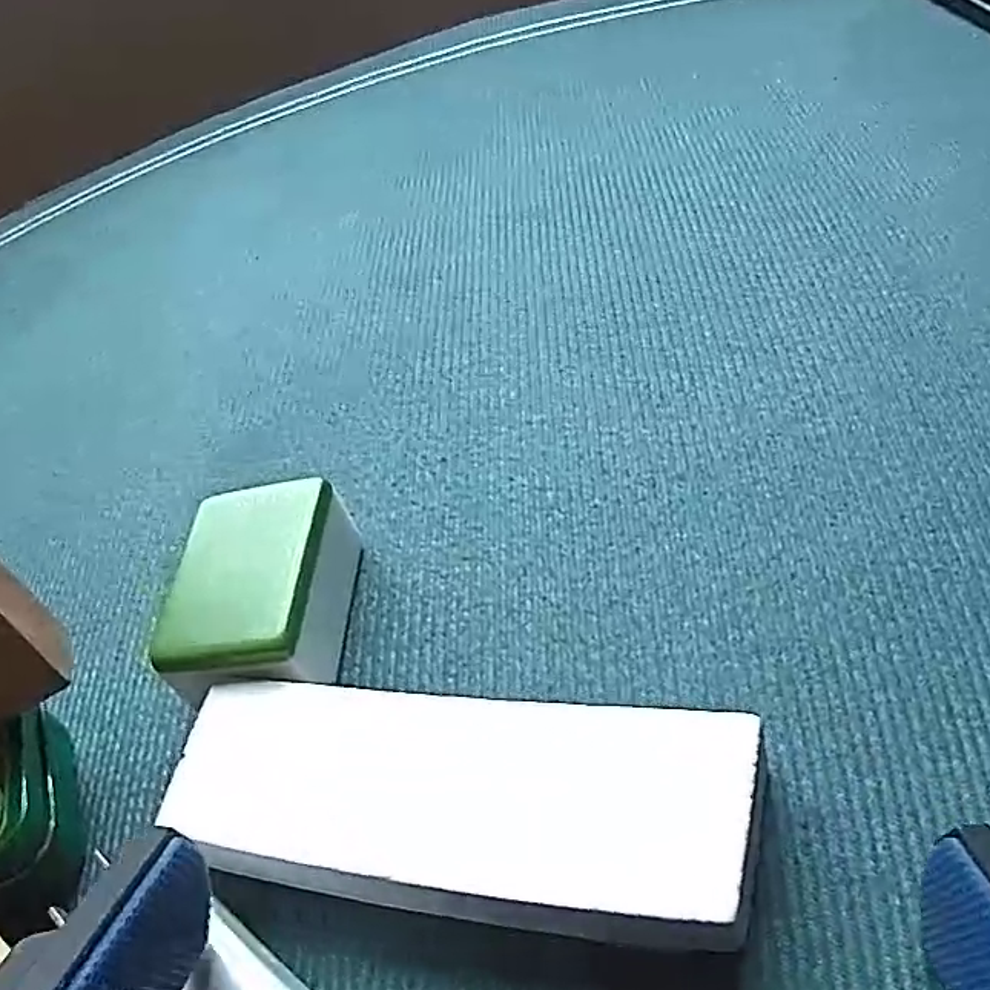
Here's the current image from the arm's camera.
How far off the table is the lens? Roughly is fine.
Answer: The camera is at 5 inches.
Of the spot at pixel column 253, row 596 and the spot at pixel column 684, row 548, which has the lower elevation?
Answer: The spot at pixel column 684, row 548 is lower.
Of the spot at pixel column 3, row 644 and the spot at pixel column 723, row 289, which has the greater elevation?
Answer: The spot at pixel column 3, row 644 is higher.
